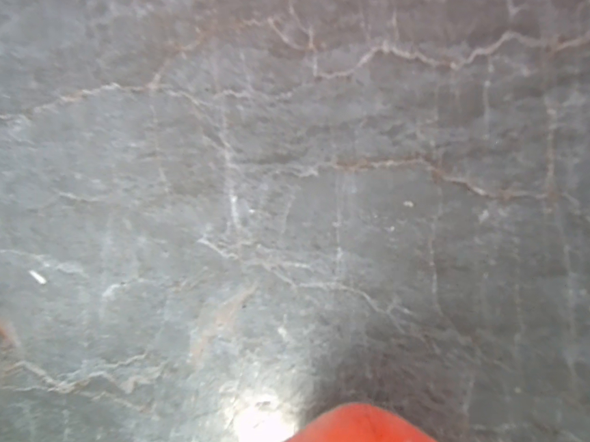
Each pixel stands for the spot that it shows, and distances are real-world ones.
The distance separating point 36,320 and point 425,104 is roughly 121 mm.
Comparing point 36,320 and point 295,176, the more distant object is point 36,320.
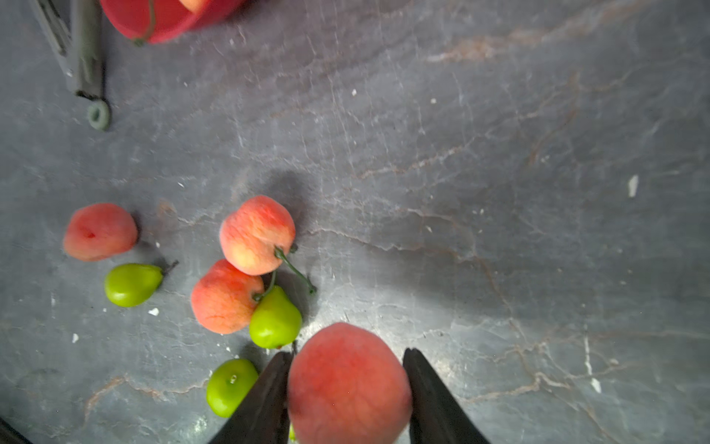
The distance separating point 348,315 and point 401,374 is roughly 82 mm.
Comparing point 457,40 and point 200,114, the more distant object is point 200,114.
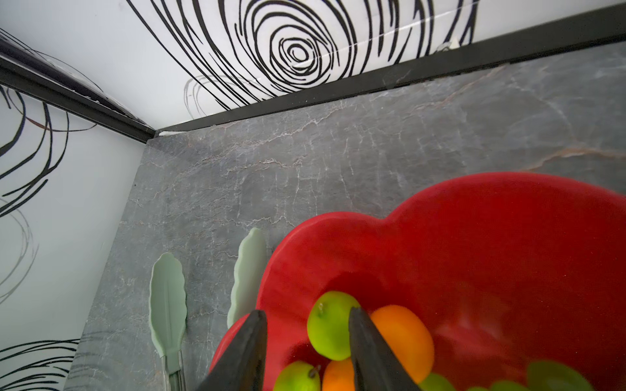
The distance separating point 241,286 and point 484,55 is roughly 237 mm.
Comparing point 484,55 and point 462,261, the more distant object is point 484,55.
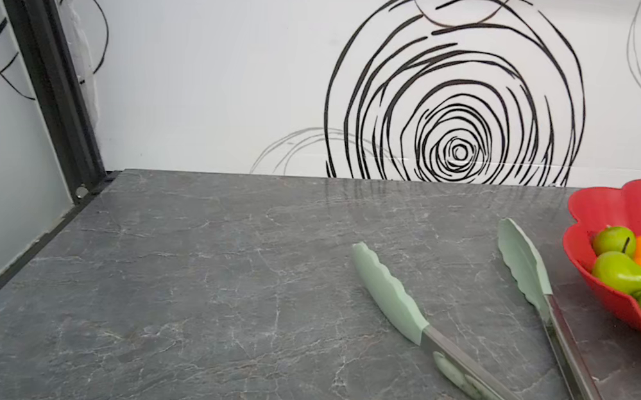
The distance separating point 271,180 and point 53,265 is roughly 206 mm.
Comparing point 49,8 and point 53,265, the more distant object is point 49,8.
